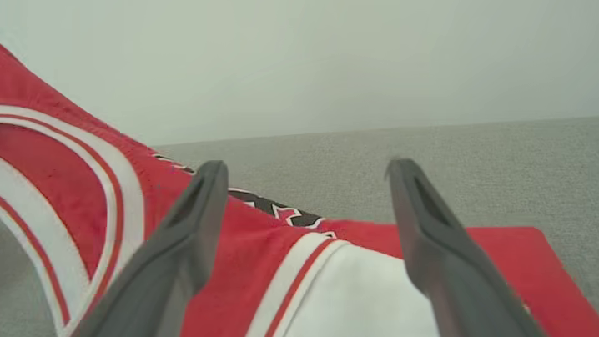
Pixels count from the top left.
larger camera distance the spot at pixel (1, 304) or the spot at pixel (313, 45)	spot at pixel (313, 45)
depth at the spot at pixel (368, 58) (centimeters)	54.3
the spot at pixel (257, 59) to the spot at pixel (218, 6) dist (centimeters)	9.3
